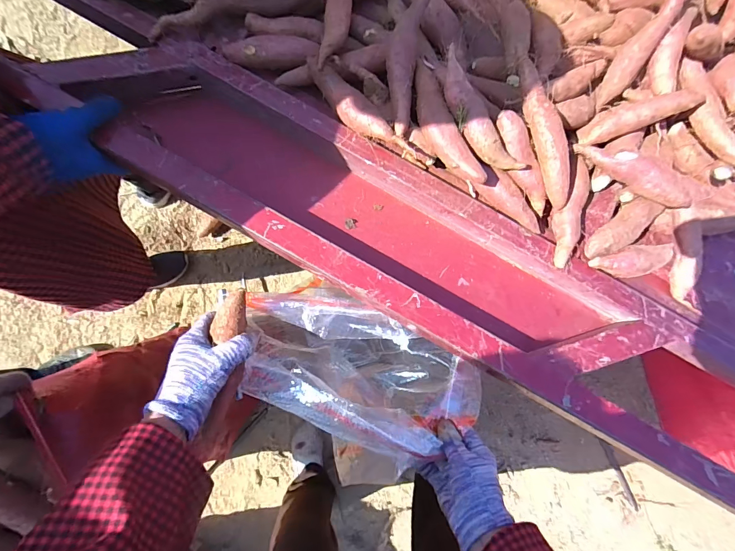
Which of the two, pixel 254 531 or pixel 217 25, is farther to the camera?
pixel 254 531

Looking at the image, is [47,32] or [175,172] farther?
[47,32]

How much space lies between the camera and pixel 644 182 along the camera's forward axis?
0.47m

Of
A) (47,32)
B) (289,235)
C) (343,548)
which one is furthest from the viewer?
(47,32)

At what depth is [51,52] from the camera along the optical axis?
4.319ft

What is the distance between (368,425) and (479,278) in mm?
249

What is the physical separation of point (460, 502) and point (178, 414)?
0.30 meters

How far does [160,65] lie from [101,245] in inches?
12.58

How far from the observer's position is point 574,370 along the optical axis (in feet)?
1.51

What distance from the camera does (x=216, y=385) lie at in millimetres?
377

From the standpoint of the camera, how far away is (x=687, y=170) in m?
0.55

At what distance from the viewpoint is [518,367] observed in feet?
1.47

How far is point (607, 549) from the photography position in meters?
1.26

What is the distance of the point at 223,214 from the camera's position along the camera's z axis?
0.45 meters

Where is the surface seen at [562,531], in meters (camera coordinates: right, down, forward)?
(0.667, 0.872, 1.246)

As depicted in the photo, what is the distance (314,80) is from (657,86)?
0.49 m

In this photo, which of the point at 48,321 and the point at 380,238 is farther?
the point at 48,321

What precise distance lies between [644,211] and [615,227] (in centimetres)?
5.6

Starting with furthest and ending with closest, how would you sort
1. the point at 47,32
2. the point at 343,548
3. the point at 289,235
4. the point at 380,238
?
the point at 47,32, the point at 343,548, the point at 380,238, the point at 289,235

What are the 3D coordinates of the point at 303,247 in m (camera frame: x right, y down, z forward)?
(-0.079, -0.035, 0.451)

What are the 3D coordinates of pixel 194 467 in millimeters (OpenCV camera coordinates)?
(-161, 179, 340)

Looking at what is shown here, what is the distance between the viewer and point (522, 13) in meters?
0.52

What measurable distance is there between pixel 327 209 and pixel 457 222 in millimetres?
183
